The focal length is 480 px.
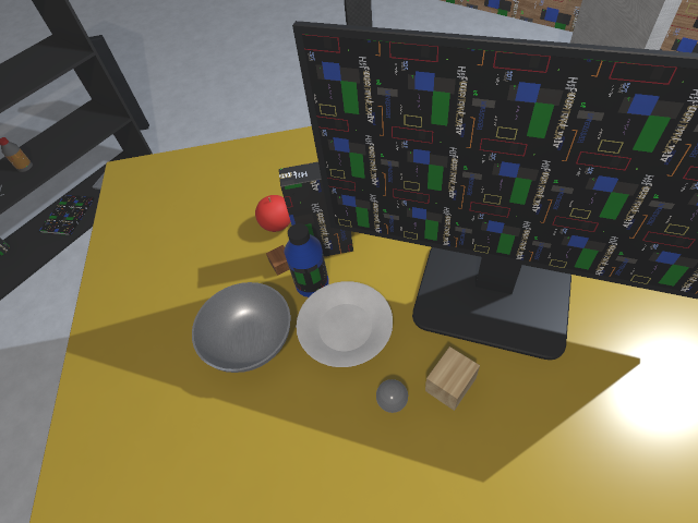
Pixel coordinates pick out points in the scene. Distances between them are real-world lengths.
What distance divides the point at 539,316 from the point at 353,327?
0.896 feet

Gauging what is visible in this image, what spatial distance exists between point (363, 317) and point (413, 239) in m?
0.15

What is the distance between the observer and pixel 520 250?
0.63m

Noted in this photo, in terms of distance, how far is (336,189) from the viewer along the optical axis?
2.120 ft

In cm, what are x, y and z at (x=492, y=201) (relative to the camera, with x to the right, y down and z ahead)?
(17.2, -7.2, 57.4)

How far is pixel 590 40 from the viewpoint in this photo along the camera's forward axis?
5.707 ft

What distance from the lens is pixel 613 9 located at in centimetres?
158.3

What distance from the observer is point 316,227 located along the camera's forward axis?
29.59 inches

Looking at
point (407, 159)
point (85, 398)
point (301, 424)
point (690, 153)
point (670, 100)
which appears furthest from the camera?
point (85, 398)

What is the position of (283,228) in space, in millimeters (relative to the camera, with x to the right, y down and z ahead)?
(-115, -58, 836)

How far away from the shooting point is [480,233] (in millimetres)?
627

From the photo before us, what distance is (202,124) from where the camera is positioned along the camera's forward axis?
2386 millimetres

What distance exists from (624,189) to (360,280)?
40.2 centimetres

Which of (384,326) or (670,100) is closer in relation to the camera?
(670,100)

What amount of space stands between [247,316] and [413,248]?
0.969 ft

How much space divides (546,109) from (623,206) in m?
0.15

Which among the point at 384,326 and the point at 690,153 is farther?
the point at 384,326

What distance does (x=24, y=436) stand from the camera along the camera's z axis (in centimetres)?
152.1

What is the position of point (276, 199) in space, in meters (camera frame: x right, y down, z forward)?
(-0.124, -0.106, 0.823)

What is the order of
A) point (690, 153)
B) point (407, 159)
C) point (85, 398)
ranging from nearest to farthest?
point (690, 153) → point (407, 159) → point (85, 398)

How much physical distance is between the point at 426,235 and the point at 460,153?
159 mm

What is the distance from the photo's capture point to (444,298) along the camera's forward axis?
0.74 metres

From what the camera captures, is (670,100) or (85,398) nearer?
(670,100)
